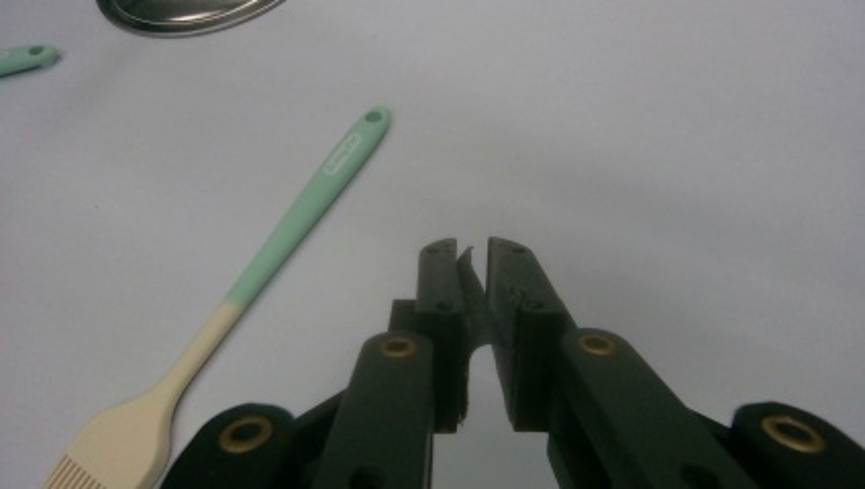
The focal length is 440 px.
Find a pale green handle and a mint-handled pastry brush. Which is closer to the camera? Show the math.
Pale green handle: pixel (347, 157), depth ≈ 20.0 cm
Mint-handled pastry brush: pixel (115, 459), depth ≈ 14.5 cm
Compare the depths: 14.5 < 20.0
Closer: mint-handled pastry brush
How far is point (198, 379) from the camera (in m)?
0.17
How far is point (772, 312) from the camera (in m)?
0.16
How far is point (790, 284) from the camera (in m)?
0.17
